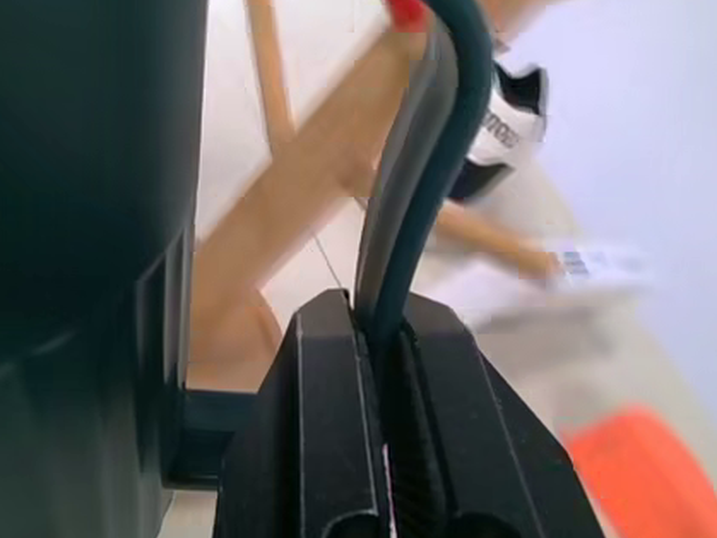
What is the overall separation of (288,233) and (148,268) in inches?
6.45

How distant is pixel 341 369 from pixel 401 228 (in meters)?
0.019

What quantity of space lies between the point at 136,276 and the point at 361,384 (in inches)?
1.07

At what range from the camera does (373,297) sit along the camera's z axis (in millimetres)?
79

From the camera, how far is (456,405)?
69 millimetres

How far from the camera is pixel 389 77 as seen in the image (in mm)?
200

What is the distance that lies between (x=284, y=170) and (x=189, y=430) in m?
0.133

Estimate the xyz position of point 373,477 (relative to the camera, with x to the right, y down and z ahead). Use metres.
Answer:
(0.001, 0.019, 0.061)

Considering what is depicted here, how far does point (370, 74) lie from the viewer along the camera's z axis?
201 mm

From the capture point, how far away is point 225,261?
0.807ft

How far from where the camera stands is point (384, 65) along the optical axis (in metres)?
0.199

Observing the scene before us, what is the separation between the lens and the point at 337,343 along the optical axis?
0.242 ft

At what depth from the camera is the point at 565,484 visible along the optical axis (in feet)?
0.213

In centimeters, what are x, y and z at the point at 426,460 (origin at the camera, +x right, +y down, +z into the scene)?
(0.6, 1.8, 6.5)

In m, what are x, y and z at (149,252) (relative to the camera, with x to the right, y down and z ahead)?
(-0.023, -0.002, 0.073)

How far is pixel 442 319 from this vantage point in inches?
3.21
